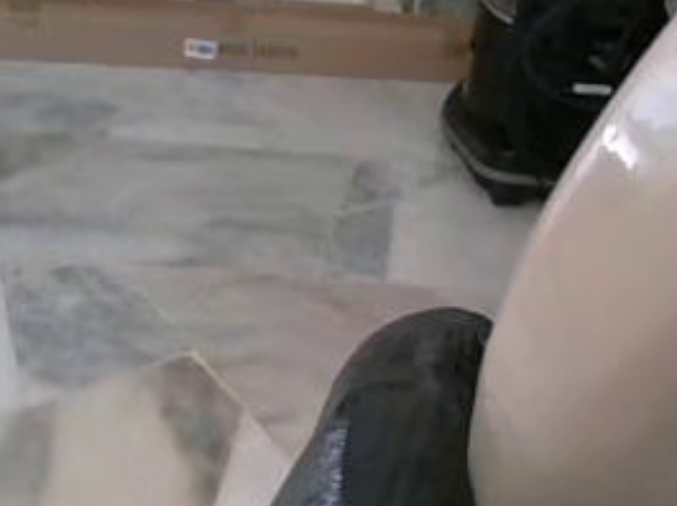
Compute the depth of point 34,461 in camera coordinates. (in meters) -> About 1.047 m.
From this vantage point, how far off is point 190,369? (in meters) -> About 1.170 m.
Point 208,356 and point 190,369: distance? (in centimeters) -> About 2.8 cm.
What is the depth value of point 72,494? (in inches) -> About 39.9 in.
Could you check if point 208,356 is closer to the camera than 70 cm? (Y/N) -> N.
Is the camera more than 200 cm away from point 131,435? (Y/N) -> N.
